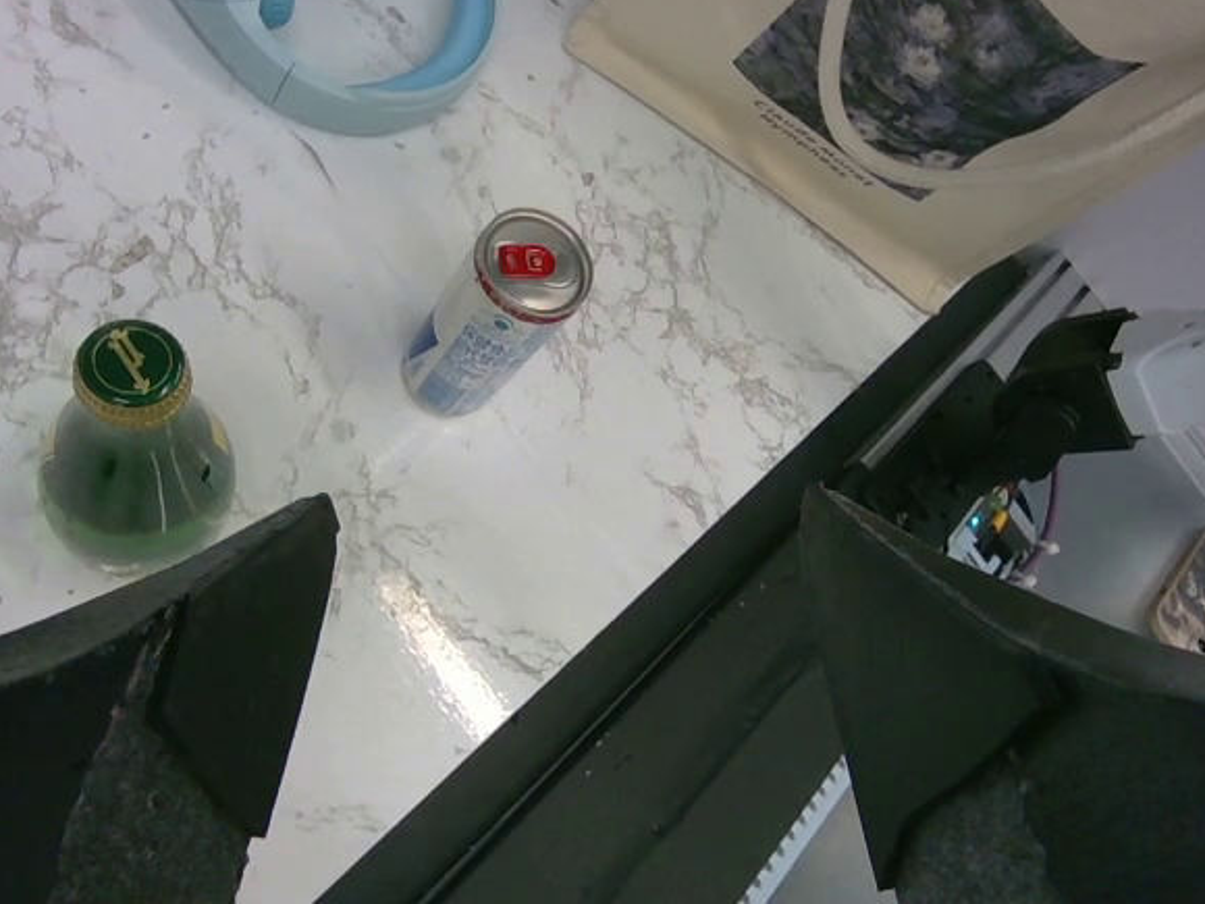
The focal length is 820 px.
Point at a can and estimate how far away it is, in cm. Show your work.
Position in the image: (526, 275)
Edges: (454, 274), (533, 354)
Span in the image = sqrt((533 - 454)^2 + (354 - 274)^2) = 112 px
Physical span ≈ 5.0 cm
Distance = focal length * physical span / span in the image = 820 * 5.0 / 112 = 36.6 cm
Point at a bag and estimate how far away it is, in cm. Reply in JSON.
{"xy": [942, 77], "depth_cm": 45.6}
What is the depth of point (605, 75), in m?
0.583
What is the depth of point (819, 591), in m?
0.136
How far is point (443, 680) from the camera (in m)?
0.400
